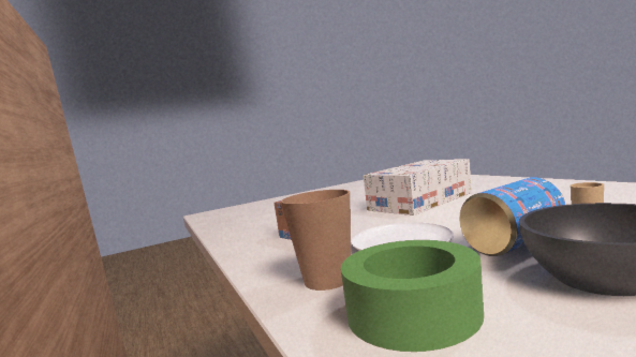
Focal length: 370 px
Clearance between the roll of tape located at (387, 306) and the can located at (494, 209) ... 9 cm
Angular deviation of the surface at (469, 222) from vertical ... 0 degrees
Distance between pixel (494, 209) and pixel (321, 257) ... 19 cm
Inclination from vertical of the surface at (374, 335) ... 0 degrees
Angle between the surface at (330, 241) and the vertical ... 7 degrees
